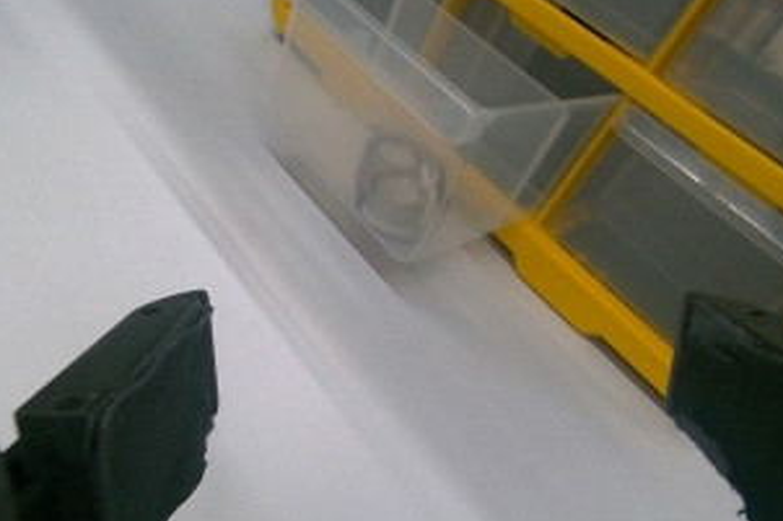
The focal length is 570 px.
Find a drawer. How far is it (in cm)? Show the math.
Location: (662, 224)
Endpoints: (645, 319), (742, 187)
Apparent span = sqrt((742 - 645)^2 + (319 - 187)^2) = 164 px
Physical span: about 7.7 cm
Distance from the camera = focal length * physical span / apparent span = 570 * 7.7 / 164 = 26.8 cm
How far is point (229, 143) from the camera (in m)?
0.297
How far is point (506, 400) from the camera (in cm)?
24.4
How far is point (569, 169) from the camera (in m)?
0.289
